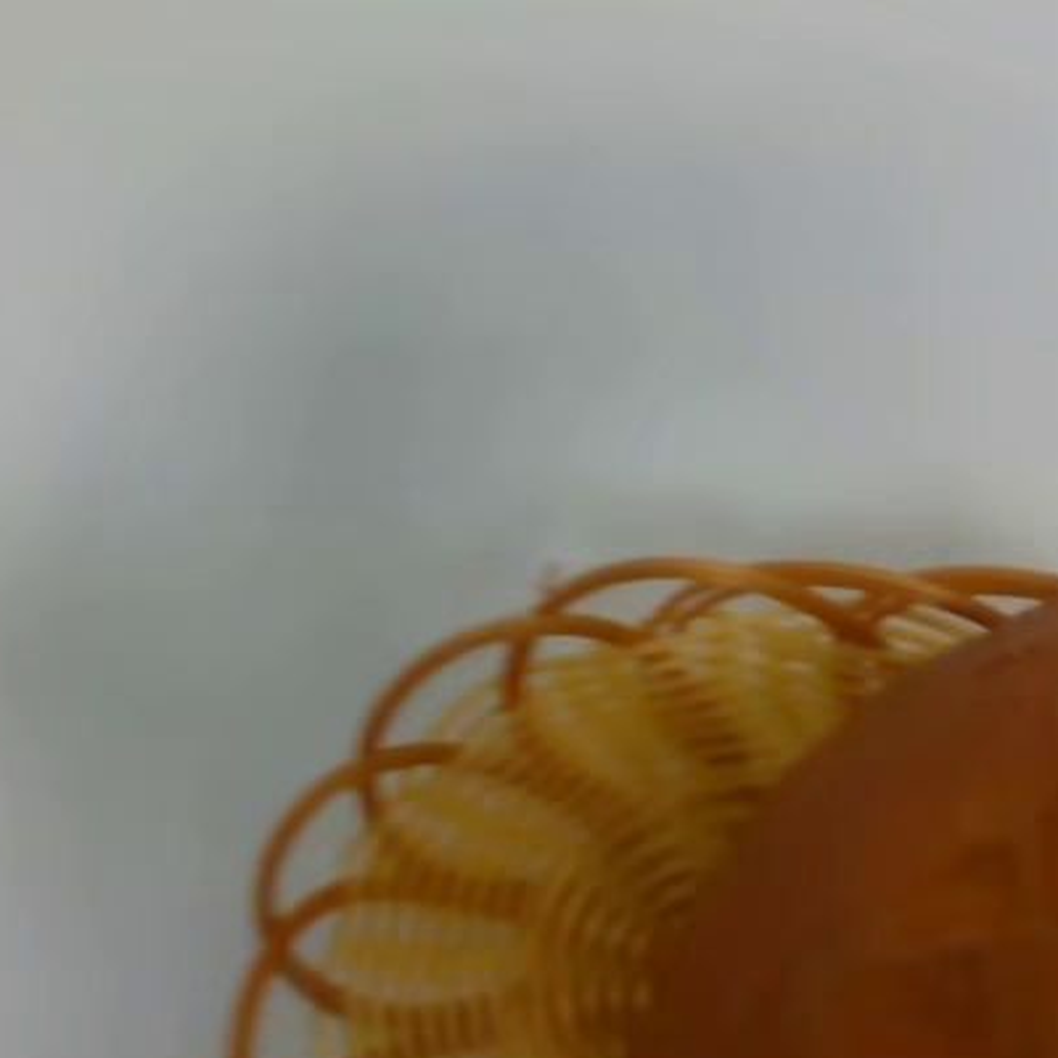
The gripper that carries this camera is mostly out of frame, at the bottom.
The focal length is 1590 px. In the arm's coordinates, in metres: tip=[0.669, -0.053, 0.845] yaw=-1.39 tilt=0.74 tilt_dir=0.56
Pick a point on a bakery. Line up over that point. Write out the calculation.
Bakery: pixel (974, 935)
Spot straight below the gripper: (746, 1030)
Offset right in the image ≈ 0.025 m
Offset up in the image ≈ 0.010 m
Image right, in the arm's axes = (cos(yaw), sin(yaw)) = (cos(-1.39), sin(-1.39)) = (0.180, -0.984)
Image up, in the arm's axes = (-sin(yaw), cos(yaw)) = (0.984, 0.180)
Move = offset right × image right + offset up × image up = 0.025 × (0.180, -0.984) + 0.010 × (0.984, 0.180) = (0.014, -0.023) m
Target = tip + move = (0.669, -0.053) + (0.014, -0.023) = (0.683, -0.076) m
Distance to move = √(0.014² + (-0.023)²) = 0.027 m
Already lined up (within 0.02 m)? 0.027 ≥ 0.02, so no
